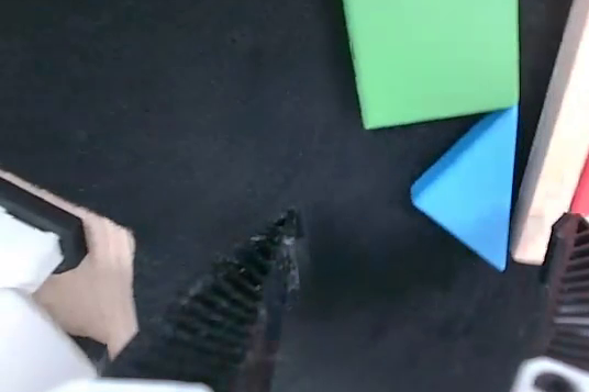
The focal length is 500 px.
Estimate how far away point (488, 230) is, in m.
0.132
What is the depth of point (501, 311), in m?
0.157
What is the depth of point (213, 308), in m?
0.094
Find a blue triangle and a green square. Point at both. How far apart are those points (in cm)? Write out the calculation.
Blue triangle: at (465, 191), depth: about 12.7 cm
Green square: at (431, 13), depth: about 10.5 cm
Gap in the image plane: about 4.1 cm
Depth gap = 12.7 - 10.5 = 2.2 cm
Straight-line distance = sqrt(gap in the image plane^2 + depth gap^2) = sqrt(4.1^2 + 2.2^2) = 4.7 cm
